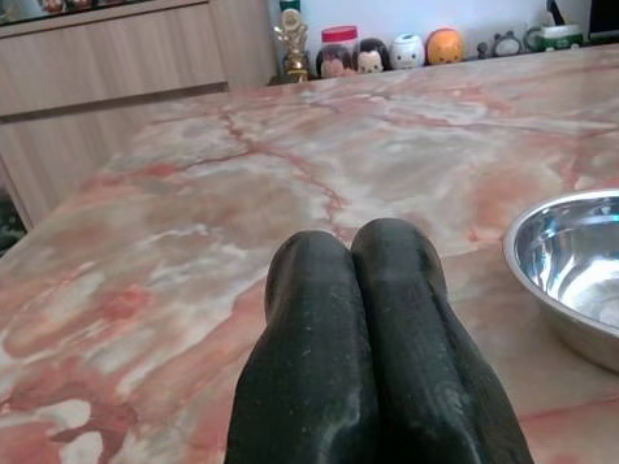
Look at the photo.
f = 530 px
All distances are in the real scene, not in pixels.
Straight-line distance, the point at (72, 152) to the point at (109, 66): 24.4 centimeters.
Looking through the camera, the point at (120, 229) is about 51.7 centimeters away.
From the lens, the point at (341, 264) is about 8.7 centimeters away.
